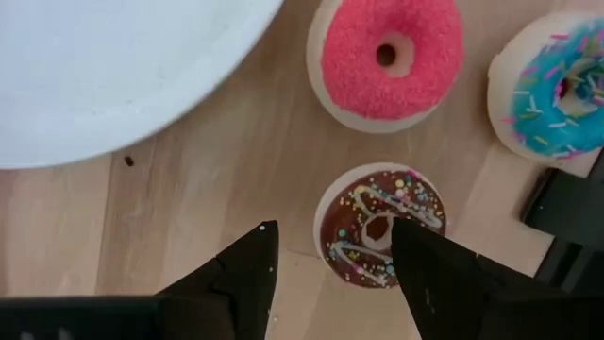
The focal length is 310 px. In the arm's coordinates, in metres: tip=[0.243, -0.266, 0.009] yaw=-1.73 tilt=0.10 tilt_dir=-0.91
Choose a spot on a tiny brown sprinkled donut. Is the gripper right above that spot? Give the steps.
Tiny brown sprinkled donut: pixel (379, 225)
Where the gripper would land: (332, 226)
Offset right in the picture ≈ 0.016 m
Offset up in the picture ≈ 0.002 m
Picture right, in the arm's axes = (cos(yaw), sin(yaw)) = (cos(-1.73), sin(-1.73)) = (-0.159, -0.987)
Picture up, in the arm's axes = (-sin(yaw), cos(yaw)) = (0.987, -0.159)
Move = offset right × picture right + offset up × picture up = 0.016 × (-0.159, -0.987) + 0.002 × (0.987, -0.159) = (-0.001, -0.016) m
Goal = tip + move = (0.243, -0.266) + (-0.001, -0.016) = (0.242, -0.282) m
Length of the move = √((-0.001)² + (-0.016)²) = 0.016 m
Lined up (within 0.02 m)? 0.016 < 0.02, so yes
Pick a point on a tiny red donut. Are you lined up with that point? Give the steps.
Tiny red donut: pixel (387, 57)
Where the gripper would land: (332, 226)
Offset right in the picture ≈ 0.018 m
Offset up in the picture ≈ 0.058 m
Picture right, in the arm's axes = (cos(yaw), sin(yaw)) = (cos(-1.73), sin(-1.73)) = (-0.159, -0.987)
Picture up, in the arm's axes = (-sin(yaw), cos(yaw)) = (0.987, -0.159)
Move = offset right × picture right + offset up × picture up = 0.018 × (-0.159, -0.987) + 0.058 × (0.987, -0.159) = (0.054, -0.027) m
Goal = tip + move = (0.243, -0.266) + (0.054, -0.027) = (0.297, -0.293) m
Length of the move = √(0.054² + (-0.027)²) = 0.060 m
Lined up (within 0.02 m)? 0.060 ≥ 0.02, so no
